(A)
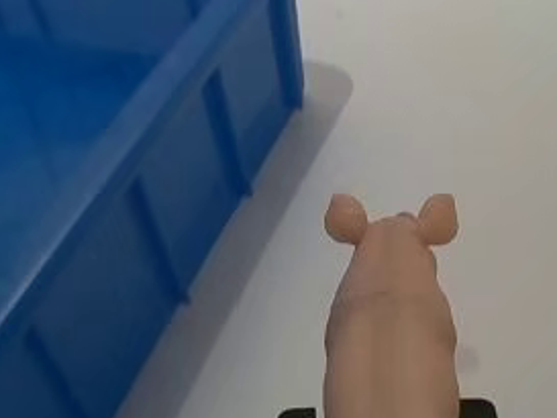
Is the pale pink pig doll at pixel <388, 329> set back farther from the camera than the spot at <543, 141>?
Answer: no
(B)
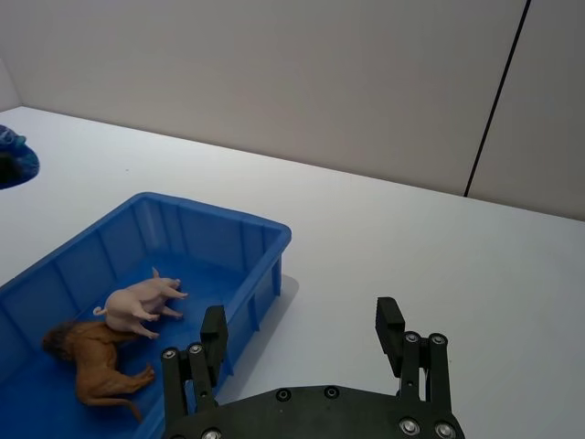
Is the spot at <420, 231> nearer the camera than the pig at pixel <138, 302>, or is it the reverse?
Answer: The pig at pixel <138, 302> is closer.
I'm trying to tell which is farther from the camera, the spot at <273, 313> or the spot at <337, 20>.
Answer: The spot at <337, 20> is the farther one.
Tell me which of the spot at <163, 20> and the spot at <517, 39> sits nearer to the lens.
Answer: The spot at <517, 39>.
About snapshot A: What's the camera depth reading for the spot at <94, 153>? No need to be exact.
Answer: That's 19 cm.
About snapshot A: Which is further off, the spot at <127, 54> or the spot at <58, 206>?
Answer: The spot at <127, 54> is farther.
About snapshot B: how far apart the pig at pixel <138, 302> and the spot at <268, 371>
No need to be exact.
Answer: The distance is about 12 cm.
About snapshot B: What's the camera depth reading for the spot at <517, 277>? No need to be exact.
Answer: Roughly 38 cm from the viewpoint.
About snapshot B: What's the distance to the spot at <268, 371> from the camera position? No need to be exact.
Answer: Roughly 29 cm from the viewpoint.
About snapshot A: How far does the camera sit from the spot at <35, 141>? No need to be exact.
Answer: Around 30 cm.
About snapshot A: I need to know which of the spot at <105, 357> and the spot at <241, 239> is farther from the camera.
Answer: The spot at <241, 239>, it's more distant.
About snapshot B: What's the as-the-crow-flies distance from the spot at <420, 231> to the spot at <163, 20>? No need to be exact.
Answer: 51 cm
